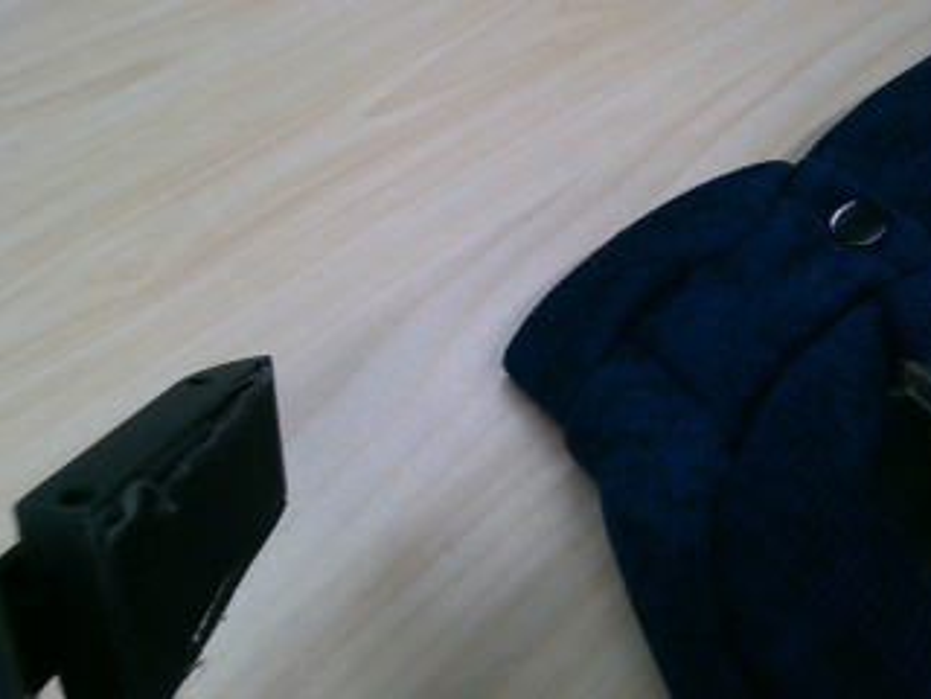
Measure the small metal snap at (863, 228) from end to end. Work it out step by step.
Physical span ≈ 1.1 cm
Edges: (841, 206), (876, 241)
Apparent span = sqrt((876 - 841)^2 + (241 - 206)^2) = 49 px
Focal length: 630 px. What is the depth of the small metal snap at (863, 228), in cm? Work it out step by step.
Distance = focal length * physical span / apparent span = 630 * 1.1 / 49 = 14.1 cm
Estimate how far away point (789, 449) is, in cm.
11.1
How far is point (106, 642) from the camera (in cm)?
5.7
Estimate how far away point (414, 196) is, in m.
0.17
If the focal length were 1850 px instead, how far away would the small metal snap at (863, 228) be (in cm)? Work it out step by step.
Distance = focal length * physical span / apparent span = 1850 * 1.1 / 49 = 41.5 cm
